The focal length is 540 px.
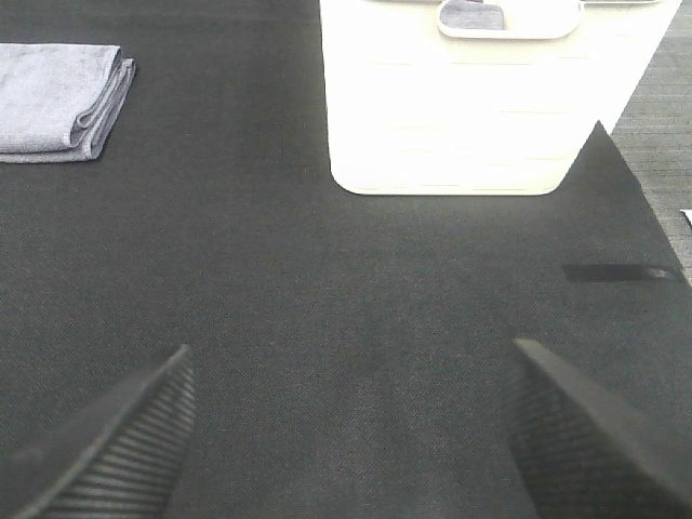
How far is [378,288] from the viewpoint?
1.398 feet

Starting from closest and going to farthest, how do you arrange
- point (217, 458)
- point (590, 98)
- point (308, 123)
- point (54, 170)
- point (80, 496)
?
point (80, 496) < point (217, 458) < point (590, 98) < point (54, 170) < point (308, 123)

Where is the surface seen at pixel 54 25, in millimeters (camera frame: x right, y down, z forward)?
(-340, -252, 638)

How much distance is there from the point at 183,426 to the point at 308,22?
0.65 metres

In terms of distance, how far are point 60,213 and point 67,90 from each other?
0.504ft

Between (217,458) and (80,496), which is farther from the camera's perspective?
(217,458)

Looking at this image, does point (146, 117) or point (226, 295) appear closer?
point (226, 295)

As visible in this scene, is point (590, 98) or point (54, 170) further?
point (54, 170)

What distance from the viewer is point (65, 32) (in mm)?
629

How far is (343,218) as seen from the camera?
1.544 ft

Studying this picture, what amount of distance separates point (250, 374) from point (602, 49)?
32.3 centimetres

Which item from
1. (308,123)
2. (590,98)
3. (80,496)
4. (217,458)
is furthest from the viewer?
(308,123)

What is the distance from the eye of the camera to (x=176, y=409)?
10.3 cm

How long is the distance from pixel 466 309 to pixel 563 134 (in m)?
0.16

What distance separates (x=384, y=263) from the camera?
442 mm

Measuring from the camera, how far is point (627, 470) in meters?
0.07

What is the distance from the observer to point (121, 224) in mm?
455

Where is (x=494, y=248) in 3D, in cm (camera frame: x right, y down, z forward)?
(12.5, 0.6, 45.8)

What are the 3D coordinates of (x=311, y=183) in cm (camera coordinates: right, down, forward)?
(-3.2, -5.3, 49.7)

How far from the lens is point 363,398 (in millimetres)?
368

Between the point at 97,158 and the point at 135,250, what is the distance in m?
0.12

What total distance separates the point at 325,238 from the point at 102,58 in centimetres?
32.6

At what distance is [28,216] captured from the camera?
1.492ft
